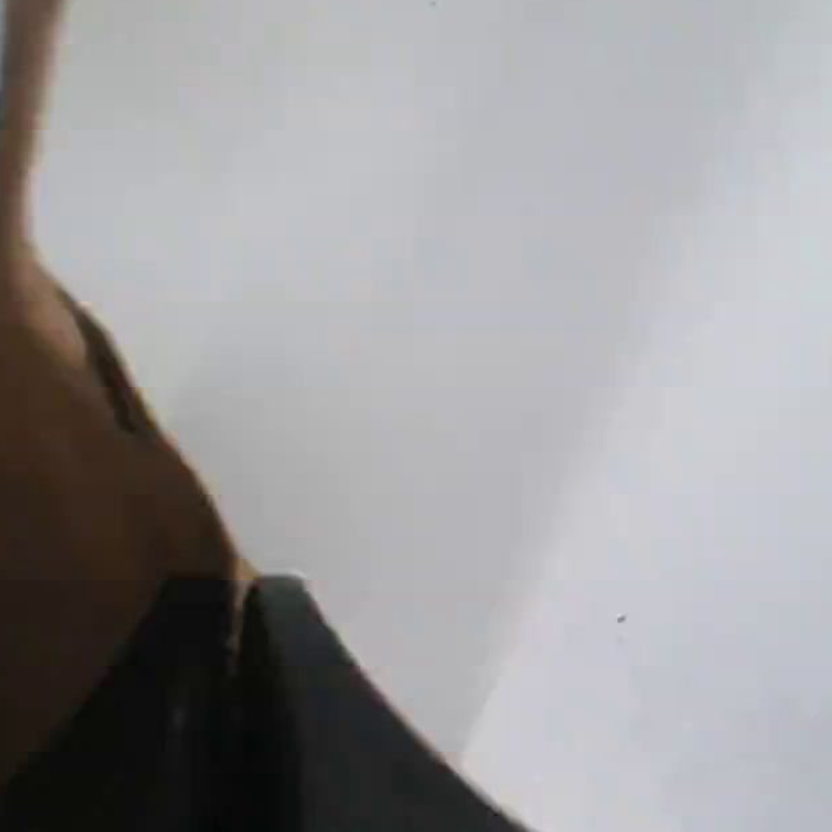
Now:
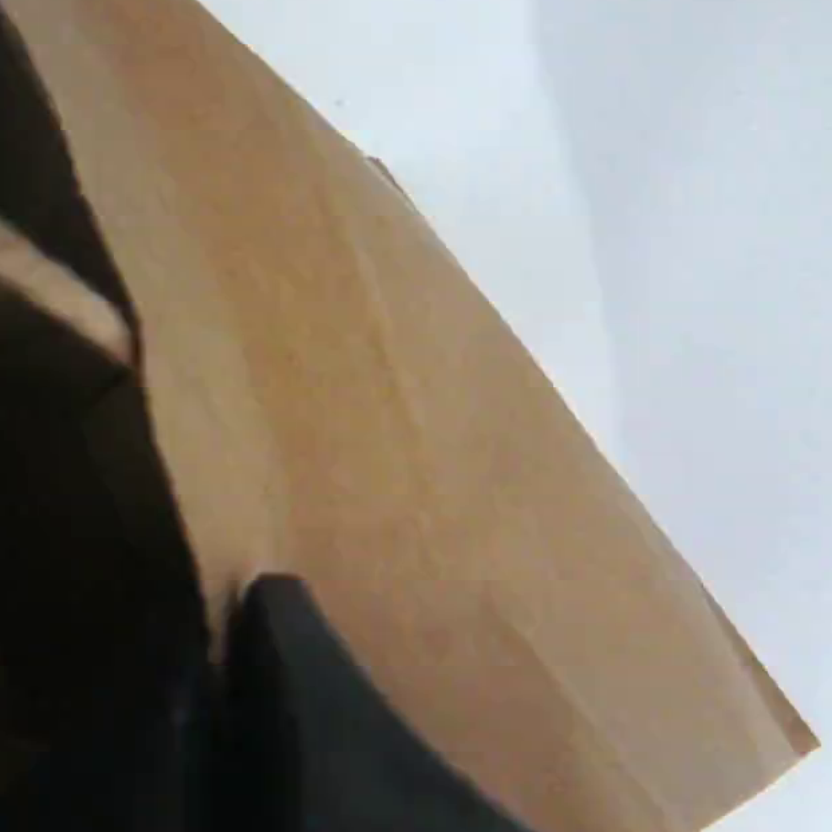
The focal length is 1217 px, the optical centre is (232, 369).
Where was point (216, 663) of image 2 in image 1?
on the gripper
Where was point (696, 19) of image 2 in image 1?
out of view
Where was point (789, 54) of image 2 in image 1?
out of view
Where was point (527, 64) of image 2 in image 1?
out of view
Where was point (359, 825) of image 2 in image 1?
on the gripper
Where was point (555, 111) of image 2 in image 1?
out of view
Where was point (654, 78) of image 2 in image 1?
out of view
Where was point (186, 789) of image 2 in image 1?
on the gripper
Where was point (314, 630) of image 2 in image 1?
on the gripper
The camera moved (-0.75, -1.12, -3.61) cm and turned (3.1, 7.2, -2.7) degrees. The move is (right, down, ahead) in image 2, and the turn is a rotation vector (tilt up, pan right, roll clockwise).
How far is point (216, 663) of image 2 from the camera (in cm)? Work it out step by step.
Same point in image 1: it moves with the camera, so can't triangulate
Estimated depth: about 9.9 cm
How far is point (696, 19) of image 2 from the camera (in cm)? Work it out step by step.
Same point in image 1: out of view, so can't triangulate
Estimated depth: about 34.8 cm
